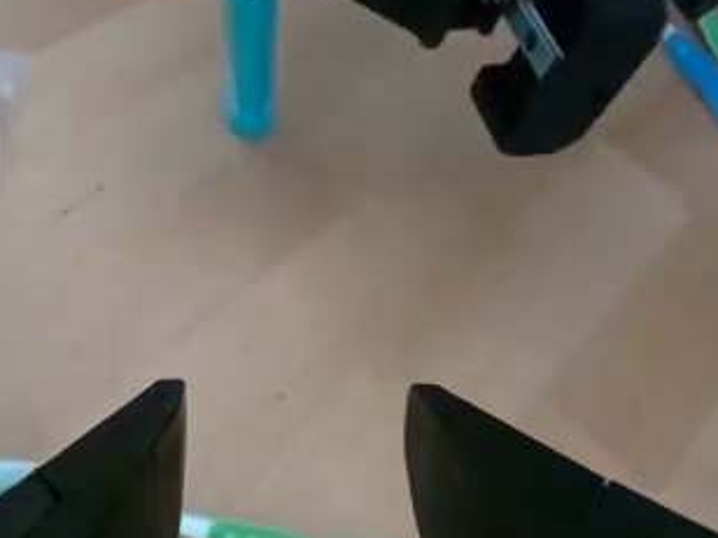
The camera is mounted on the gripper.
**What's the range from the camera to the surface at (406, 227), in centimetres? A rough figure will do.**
About 30 cm.

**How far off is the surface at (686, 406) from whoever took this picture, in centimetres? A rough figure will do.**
About 29 cm.

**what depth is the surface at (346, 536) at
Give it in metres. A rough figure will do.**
About 0.22 m.

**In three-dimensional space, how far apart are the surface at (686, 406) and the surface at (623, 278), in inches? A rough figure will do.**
About 2 in.

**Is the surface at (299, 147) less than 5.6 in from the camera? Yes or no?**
No.

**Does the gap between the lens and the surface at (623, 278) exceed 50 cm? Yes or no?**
No.

